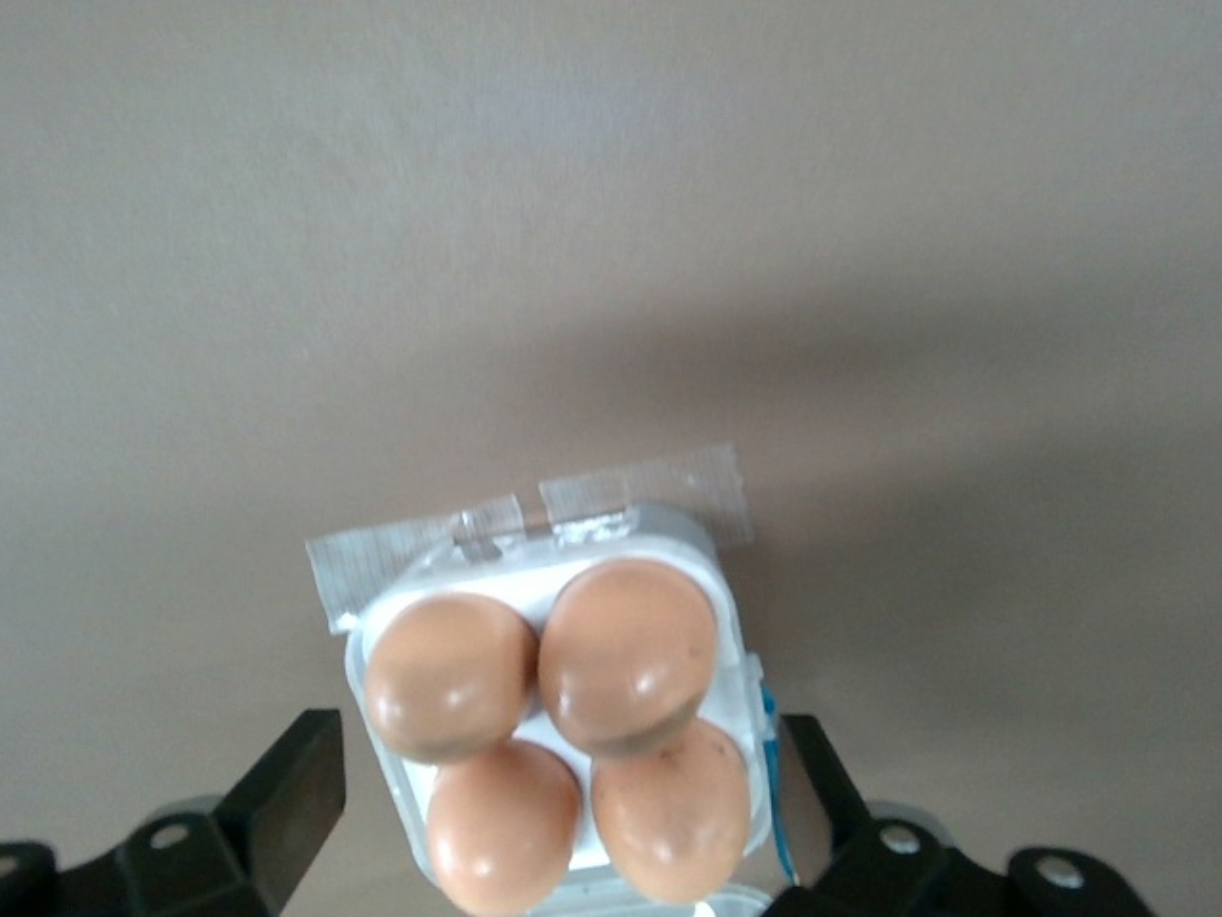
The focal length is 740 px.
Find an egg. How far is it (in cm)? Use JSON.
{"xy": [451, 663], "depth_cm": 16.7}
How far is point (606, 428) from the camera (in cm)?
20.9
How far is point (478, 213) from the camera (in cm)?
19.5
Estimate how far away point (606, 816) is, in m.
0.177
